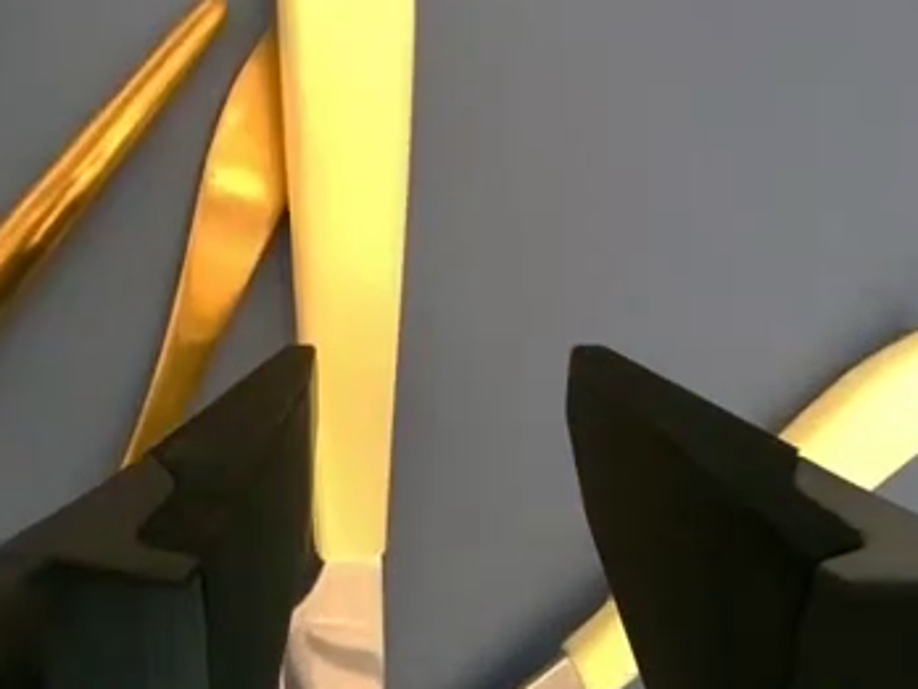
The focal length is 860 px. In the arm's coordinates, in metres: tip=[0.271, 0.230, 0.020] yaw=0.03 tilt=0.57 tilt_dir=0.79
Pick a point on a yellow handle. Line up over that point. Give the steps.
Yellow handle: at (341, 91)
Going straight down, the gripper lands at: (405, 370)
Offset right in the picture ≈ -0.011 m
Offset up in the picture ≈ 0.038 m
Picture right, in the arm's axes = (cos(yaw), sin(yaw)) = (cos(0.03), sin(0.03)) = (1.000, 0.030)
Picture up, in the arm's axes = (-sin(yaw), cos(yaw)) = (-0.030, 1.000)
Move = offset right × picture right + offset up × picture up = -0.011 × (1.000, 0.030) + 0.038 × (-0.030, 1.000) = (-0.012, 0.038) m
New position = tip + move = (0.271, 0.230) + (-0.012, 0.038) = (0.259, 0.268) m
Distance to move = √((-0.012)² + 0.038²) = 0.040 m
Lined up before the move (within 0.02 m)? 0.040 ≥ 0.02, so no
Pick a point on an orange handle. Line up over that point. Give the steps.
Orange handle: at (11, 278)
Going straight down, the gripper lands at: (405, 370)
Offset right in the picture ≈ -0.051 m
Offset up in the picture ≈ 0.014 m
Picture right, in the arm's axes = (cos(yaw), sin(yaw)) = (cos(0.03), sin(0.03)) = (1.000, 0.030)
Picture up, in the arm's axes = (-sin(yaw), cos(yaw)) = (-0.030, 1.000)
Move = offset right × picture right + offset up × picture up = -0.051 × (1.000, 0.030) + 0.014 × (-0.030, 1.000) = (-0.051, 0.012) m
New position = tip + move = (0.271, 0.230) + (-0.051, 0.012) = (0.220, 0.242) m
Distance to move = √((-0.051)² + 0.012²) = 0.052 m
Lined up before the move (within 0.02 m)? 0.052 ≥ 0.02, so no
